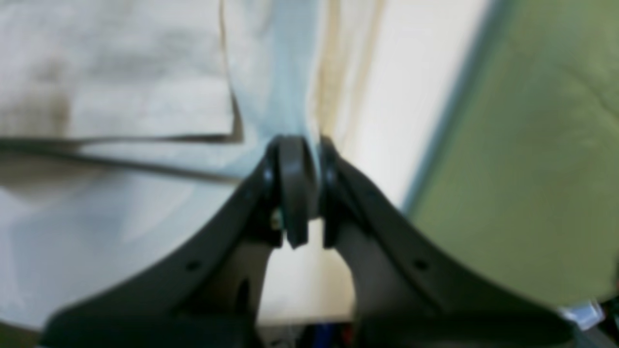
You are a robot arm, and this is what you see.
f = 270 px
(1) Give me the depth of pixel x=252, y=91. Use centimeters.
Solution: 12.4 cm or so.
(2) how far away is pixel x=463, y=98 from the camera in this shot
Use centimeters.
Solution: 16.7 cm or so.
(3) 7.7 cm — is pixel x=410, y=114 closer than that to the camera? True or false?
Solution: false
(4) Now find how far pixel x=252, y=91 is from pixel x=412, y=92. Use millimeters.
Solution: Close to 92 mm.
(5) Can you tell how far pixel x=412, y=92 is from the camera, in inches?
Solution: Estimated at 6.1 in.
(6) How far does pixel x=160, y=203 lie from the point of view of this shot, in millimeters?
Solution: About 136 mm.
